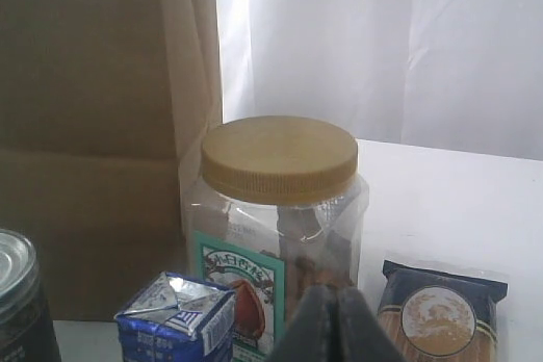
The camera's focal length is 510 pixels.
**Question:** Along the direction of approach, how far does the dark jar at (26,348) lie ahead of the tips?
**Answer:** 10.5 cm

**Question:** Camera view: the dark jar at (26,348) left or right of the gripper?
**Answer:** Left

